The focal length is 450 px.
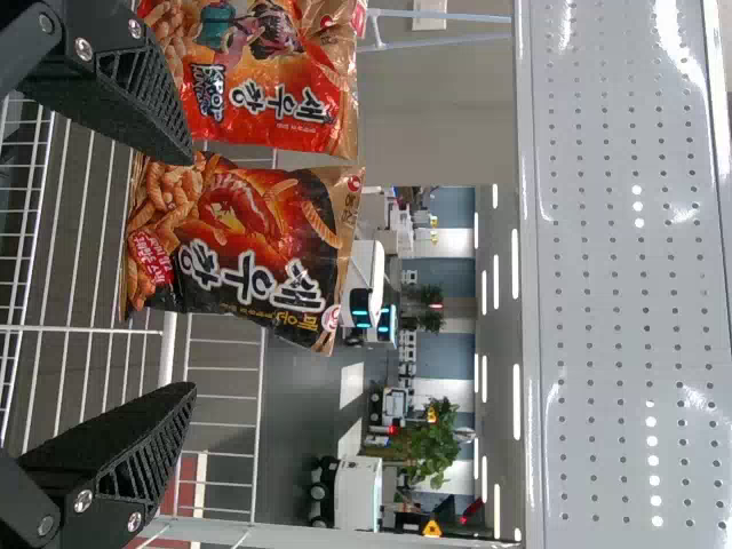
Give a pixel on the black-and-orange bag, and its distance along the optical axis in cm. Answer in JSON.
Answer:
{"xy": [247, 246], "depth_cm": 36.9}

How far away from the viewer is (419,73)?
158.4 cm

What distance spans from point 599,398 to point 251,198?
1.129 ft

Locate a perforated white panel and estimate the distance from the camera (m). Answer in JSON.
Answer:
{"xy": [630, 285], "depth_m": 0.398}

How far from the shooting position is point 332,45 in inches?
16.97

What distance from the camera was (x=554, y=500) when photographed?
37.8 cm

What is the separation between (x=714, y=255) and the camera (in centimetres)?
39.4

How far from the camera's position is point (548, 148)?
1.399 feet

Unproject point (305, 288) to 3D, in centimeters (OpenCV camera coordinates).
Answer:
(-5.4, 1.4, 37.7)

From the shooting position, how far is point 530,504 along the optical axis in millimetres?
379

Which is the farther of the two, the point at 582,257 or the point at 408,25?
the point at 408,25

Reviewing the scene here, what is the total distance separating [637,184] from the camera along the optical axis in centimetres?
41.1

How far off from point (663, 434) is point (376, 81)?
1490 millimetres

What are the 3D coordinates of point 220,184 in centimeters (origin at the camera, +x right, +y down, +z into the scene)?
(-13.0, -7.5, 38.8)

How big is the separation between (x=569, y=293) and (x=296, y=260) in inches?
9.54

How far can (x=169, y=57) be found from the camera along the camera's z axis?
1.262 ft

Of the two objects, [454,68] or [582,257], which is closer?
[582,257]

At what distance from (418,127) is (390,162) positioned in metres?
0.339
